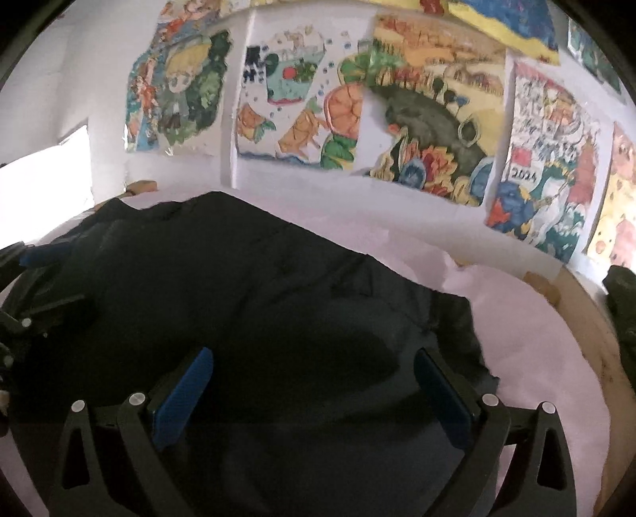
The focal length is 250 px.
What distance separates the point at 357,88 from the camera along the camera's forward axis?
0.344 meters

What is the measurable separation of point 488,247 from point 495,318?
0.744ft

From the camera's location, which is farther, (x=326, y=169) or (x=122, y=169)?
(x=122, y=169)

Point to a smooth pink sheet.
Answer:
(537, 326)

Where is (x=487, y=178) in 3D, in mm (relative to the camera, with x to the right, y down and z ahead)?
(320, -180, 342)

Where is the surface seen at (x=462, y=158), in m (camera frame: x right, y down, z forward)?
(0.267, -0.213, 0.343)

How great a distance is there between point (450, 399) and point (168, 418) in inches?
3.89

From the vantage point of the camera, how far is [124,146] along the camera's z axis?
1.957 ft

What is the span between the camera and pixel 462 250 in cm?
42.5

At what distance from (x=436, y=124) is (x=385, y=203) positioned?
0.187m

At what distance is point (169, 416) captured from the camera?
6.2cm

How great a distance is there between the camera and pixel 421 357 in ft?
0.331

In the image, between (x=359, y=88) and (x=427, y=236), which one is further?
(x=427, y=236)

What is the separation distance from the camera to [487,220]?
14.87 inches

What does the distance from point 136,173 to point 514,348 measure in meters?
1.048

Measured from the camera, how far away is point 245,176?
512mm

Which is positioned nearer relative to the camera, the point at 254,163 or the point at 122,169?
the point at 254,163

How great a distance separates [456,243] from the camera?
425mm

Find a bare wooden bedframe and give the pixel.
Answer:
(588, 318)
